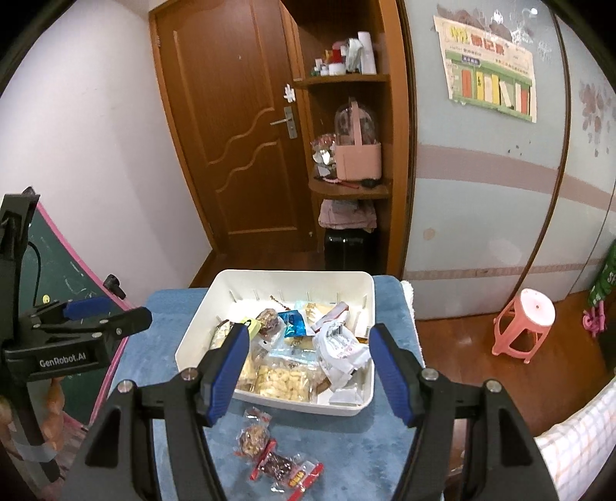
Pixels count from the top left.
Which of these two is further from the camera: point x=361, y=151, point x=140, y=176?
Point x=140, y=176 is further away.
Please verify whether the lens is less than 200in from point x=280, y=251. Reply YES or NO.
YES
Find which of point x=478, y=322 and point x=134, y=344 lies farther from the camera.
Point x=478, y=322 is further.
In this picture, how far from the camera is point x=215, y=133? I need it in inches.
I'd say 47.4in.
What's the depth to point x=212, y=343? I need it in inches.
Maybe 16.2in.
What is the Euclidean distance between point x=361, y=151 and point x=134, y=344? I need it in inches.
37.0in
